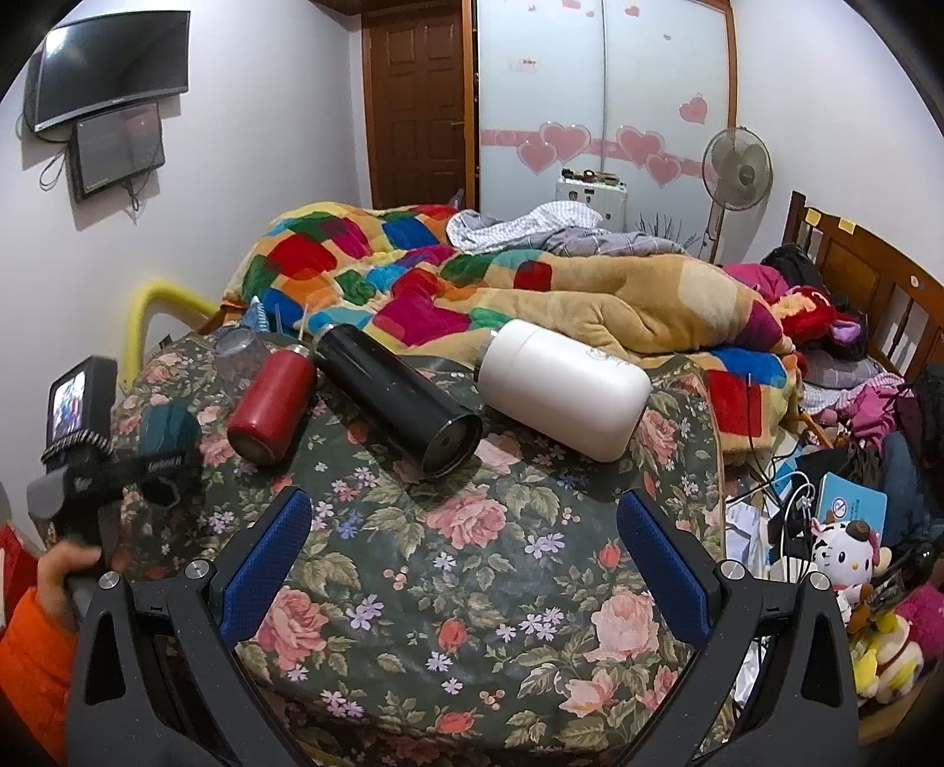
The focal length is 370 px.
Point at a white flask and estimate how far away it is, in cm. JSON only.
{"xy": [568, 390], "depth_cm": 26.6}
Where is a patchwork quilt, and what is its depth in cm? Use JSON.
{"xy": [384, 272], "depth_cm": 84.1}
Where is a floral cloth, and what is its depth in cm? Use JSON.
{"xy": [477, 613], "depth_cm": 20.8}
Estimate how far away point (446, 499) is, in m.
0.28
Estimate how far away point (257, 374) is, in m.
0.32
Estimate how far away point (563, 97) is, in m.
1.44
